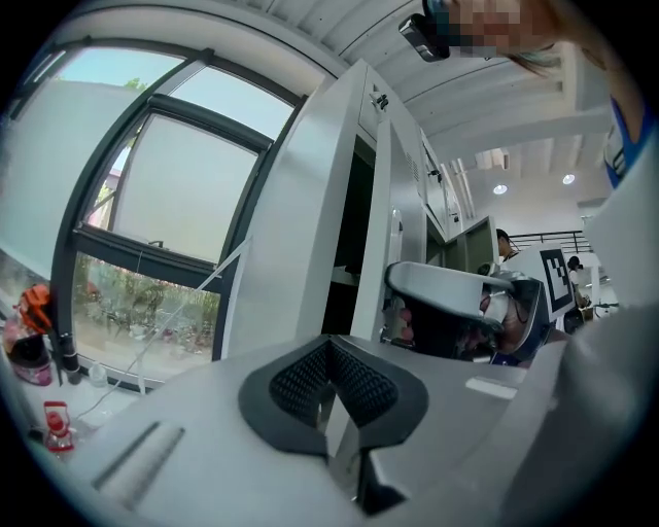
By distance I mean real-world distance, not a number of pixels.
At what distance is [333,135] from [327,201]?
131 millimetres

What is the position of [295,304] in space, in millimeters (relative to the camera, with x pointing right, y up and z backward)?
(-36, -45, -156)

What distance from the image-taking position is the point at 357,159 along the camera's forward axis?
10.06 inches

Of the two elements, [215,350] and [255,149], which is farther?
[255,149]

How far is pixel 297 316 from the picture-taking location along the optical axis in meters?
0.146

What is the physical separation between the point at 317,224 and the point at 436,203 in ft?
1.678

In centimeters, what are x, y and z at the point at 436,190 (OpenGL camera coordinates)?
(38.9, 25.7, -47.7)

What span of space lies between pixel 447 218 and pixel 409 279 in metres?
0.664

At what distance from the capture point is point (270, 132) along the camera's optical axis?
907 millimetres

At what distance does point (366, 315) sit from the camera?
129 millimetres

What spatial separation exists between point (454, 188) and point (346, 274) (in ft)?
21.451

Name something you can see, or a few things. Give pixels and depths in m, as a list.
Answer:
- lockers (310, 207): 0.187 m

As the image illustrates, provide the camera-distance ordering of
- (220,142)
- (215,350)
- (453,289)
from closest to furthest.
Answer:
(453,289) → (215,350) → (220,142)

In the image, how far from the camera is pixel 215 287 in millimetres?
648

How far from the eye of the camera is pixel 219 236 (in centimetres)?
75.4

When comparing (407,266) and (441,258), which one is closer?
(407,266)

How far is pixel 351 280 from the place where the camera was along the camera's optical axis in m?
0.267

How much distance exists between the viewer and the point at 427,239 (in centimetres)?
53.8
